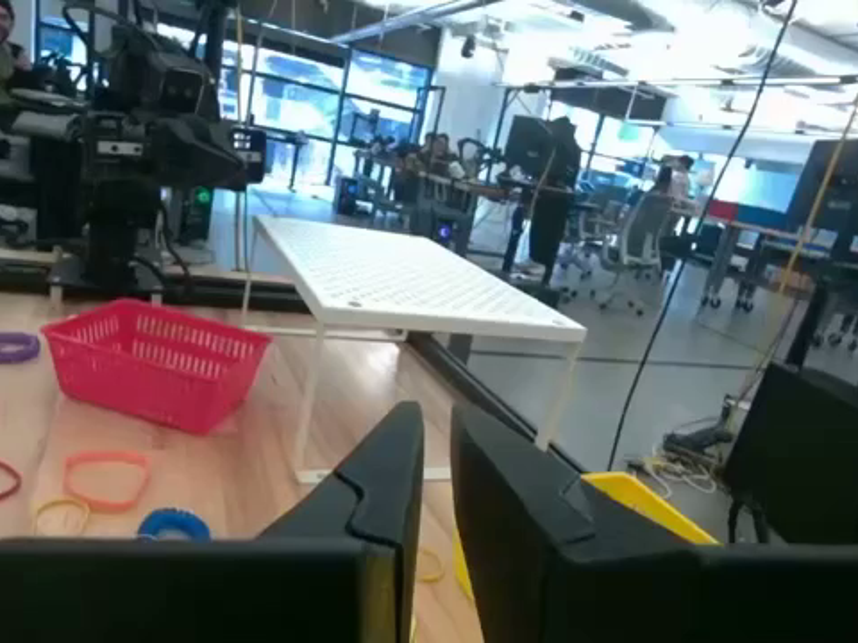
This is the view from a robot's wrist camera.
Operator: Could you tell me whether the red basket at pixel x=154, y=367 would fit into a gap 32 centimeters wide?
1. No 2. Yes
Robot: 2
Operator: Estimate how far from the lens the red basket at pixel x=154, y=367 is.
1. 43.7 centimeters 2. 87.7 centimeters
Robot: 1
